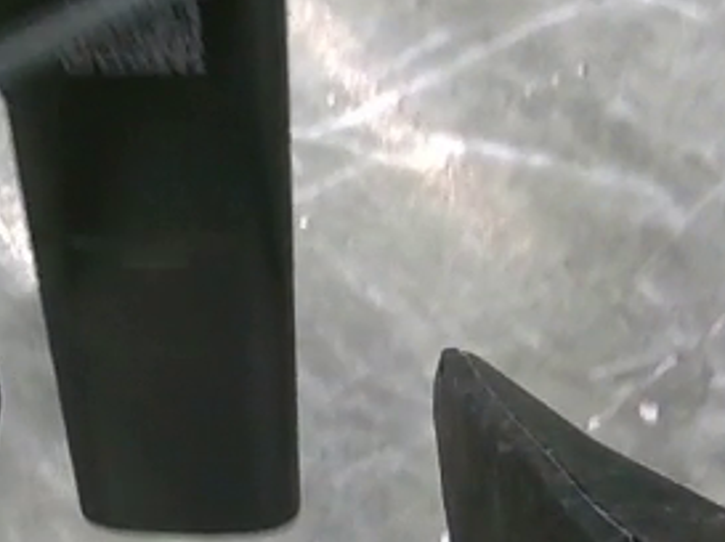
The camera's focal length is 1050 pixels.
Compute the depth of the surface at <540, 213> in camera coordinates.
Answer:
about 397 millimetres
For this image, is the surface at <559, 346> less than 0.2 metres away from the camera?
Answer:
no
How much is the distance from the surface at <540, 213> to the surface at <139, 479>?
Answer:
about 251 millimetres
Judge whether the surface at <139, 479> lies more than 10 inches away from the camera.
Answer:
no
